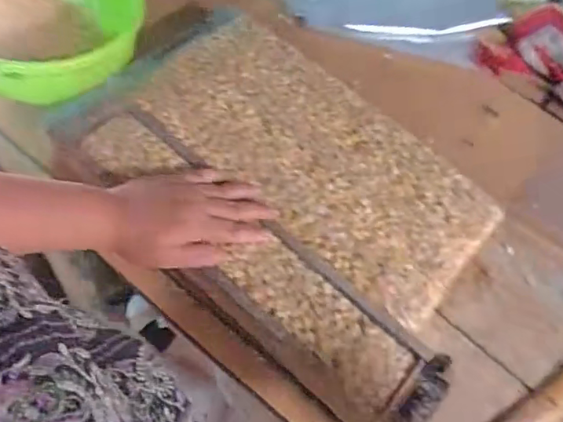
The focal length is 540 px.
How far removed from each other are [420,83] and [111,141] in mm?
423

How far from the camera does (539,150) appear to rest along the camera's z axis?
0.74 m

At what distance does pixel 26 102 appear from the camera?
1.854ft

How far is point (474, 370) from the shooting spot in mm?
491

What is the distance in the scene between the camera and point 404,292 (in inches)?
19.46

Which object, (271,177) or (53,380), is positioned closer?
(53,380)

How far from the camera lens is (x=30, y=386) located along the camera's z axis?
0.681 feet

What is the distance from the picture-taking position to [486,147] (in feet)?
2.39

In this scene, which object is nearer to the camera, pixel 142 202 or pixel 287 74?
pixel 142 202

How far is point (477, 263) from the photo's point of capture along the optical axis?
1.879 feet

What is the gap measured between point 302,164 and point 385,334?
0.19 m

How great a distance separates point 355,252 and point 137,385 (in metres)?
0.25

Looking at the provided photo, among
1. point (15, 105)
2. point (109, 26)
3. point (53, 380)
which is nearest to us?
point (53, 380)

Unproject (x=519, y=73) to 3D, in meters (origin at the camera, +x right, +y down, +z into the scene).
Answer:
(0.329, -0.190, 0.761)

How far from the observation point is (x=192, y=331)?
0.53 metres

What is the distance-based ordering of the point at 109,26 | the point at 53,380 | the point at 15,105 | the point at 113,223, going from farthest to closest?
the point at 109,26 → the point at 15,105 → the point at 113,223 → the point at 53,380

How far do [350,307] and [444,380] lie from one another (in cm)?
9.9

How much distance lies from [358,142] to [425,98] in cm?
20.3

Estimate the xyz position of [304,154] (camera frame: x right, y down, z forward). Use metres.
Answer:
(0.023, -0.057, 0.555)

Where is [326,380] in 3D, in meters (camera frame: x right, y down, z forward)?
(0.038, 0.146, 0.457)

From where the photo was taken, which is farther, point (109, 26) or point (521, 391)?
point (109, 26)

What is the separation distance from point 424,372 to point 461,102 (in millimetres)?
417

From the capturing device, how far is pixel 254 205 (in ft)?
1.65
